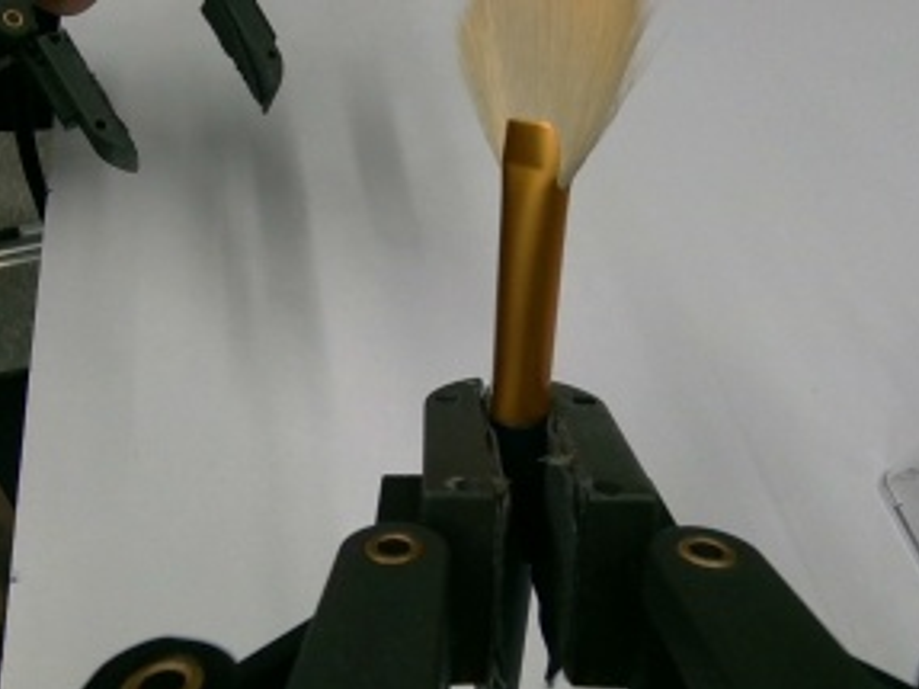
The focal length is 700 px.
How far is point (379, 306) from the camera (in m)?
0.294
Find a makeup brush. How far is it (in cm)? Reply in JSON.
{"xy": [549, 49], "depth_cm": 7.6}
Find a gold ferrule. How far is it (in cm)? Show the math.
Location: (536, 200)
Edge pixels: (523, 425), (538, 124)
Span in pixels = √((538 - 523)² + (425 - 124)²) = 301 px
True span ≈ 3.8 cm
Depth = focal length × true span / span in pixels = 700 × 3.8 / 301 = 8.8 cm
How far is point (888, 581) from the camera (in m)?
0.217
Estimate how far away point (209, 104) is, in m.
0.375
